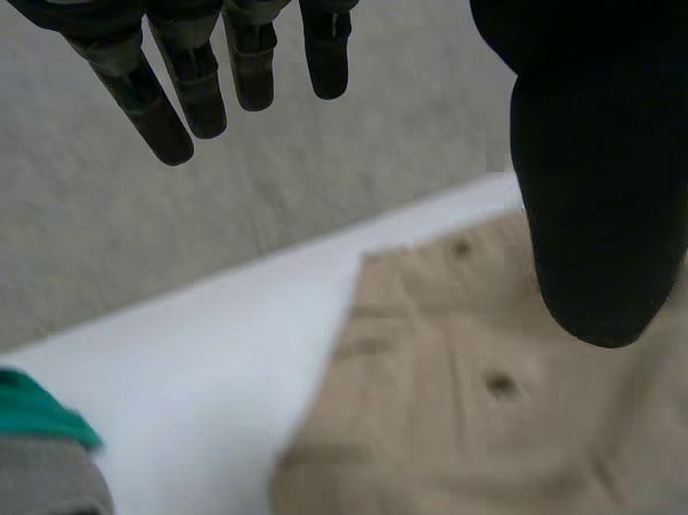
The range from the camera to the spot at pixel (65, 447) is 29.1 centimeters.
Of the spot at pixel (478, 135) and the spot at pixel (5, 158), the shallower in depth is the spot at pixel (5, 158).
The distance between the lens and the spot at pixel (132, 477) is 29.1 centimeters.
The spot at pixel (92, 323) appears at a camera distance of 63.1 centimeters.
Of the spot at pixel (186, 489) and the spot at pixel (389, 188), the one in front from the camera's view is the spot at pixel (186, 489).
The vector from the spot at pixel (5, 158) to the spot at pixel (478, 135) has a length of 79.0 centimeters.
